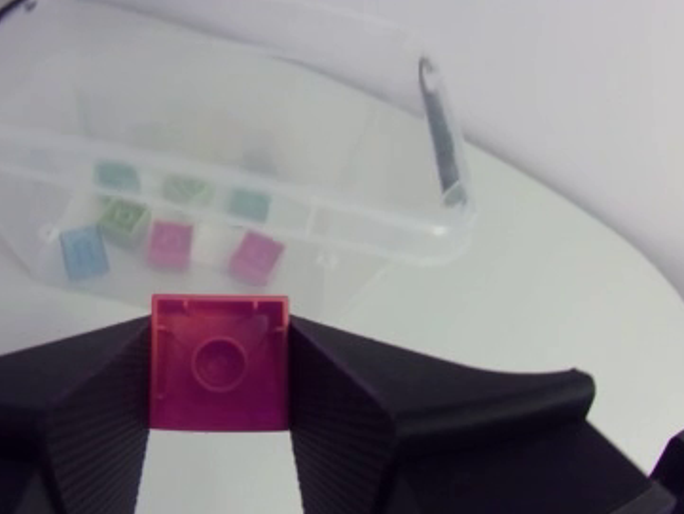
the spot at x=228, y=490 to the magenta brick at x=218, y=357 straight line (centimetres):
19.3
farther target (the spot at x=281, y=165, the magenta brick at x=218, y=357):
spot at x=281, y=165
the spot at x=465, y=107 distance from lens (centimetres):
50.8
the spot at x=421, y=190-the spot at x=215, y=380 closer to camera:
spot at x=215, y=380
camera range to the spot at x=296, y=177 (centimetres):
36.0
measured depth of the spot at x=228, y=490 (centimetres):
23.7
